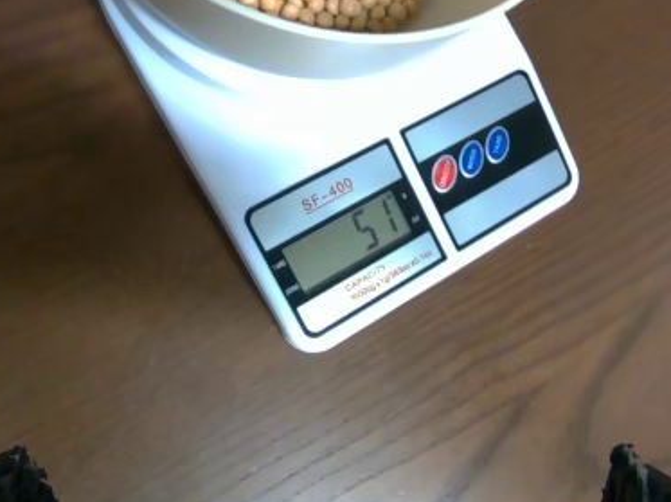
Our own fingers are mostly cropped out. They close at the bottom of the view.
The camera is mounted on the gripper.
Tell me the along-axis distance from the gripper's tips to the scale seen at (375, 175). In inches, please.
6.2 inches
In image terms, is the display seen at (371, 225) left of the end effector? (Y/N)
N
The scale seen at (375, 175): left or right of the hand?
right
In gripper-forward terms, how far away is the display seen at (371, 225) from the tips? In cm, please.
14.7 centimetres
